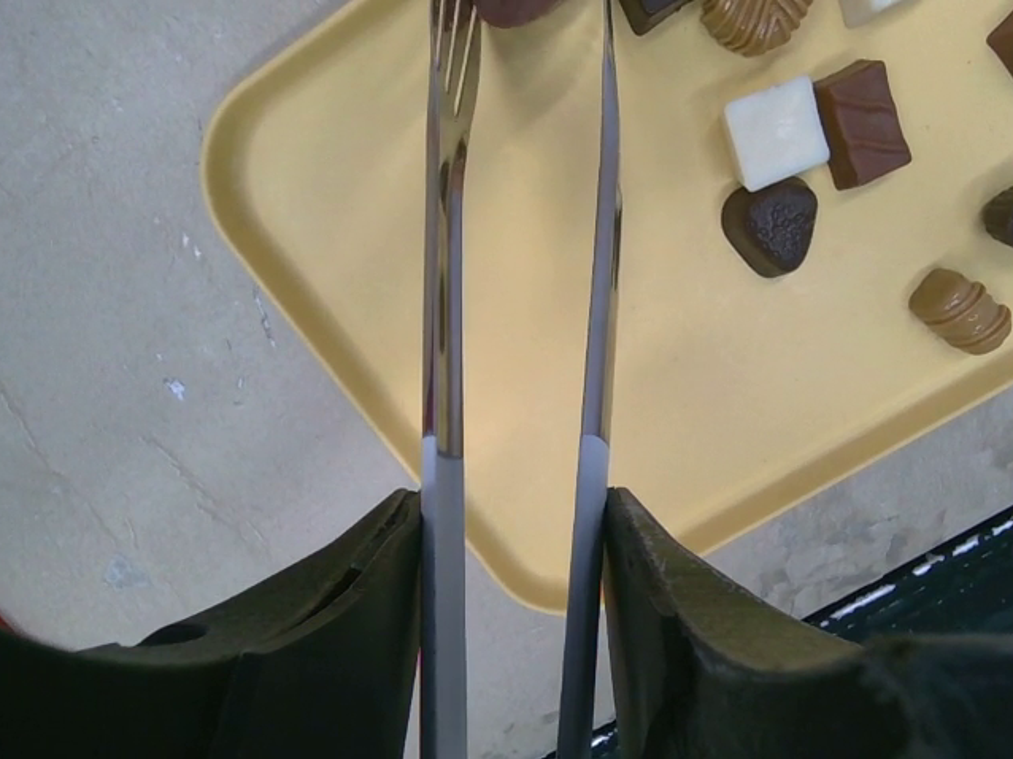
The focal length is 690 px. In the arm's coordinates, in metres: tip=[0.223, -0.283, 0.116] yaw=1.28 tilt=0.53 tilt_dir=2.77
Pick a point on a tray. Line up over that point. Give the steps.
Tray: pixel (345, 207)
Spot straight below the gripper: (515, 372)
Offset right in the picture ≈ -0.054 m
Offset up in the picture ≈ 0.058 m
Picture right, in the arm's axes = (cos(yaw), sin(yaw)) = (cos(1.28), sin(1.28)) = (0.287, 0.958)
Picture up, in the arm's axes = (-sin(yaw), cos(yaw)) = (-0.958, 0.287)
Move = offset right × picture right + offset up × picture up = -0.054 × (0.287, 0.958) + 0.058 × (-0.958, 0.287) = (-0.071, -0.035) m
New position = tip + move = (0.223, -0.283) + (-0.071, -0.035) = (0.152, -0.318) m
Distance to move = √((-0.071)² + (-0.035)²) = 0.079 m
Lined up already (within 0.02 m)? 0.079 ≥ 0.02, so no
